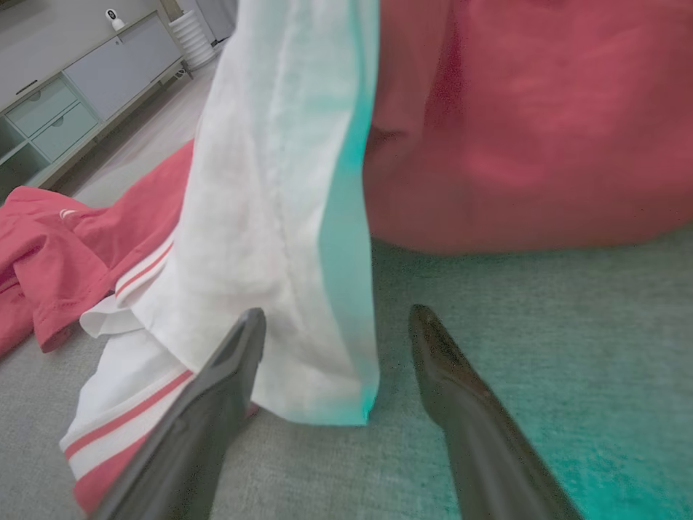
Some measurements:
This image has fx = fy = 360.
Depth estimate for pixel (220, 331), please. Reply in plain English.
The camera is 112 mm from pixel (220, 331).
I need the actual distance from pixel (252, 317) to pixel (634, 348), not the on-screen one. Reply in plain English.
Best guess: 101 mm.
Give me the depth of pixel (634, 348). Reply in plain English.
91 mm.
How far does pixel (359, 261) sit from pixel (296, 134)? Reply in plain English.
31 mm
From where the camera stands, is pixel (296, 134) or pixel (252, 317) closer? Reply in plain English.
Pixel (296, 134) is nearer.
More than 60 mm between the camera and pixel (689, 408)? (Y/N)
Y
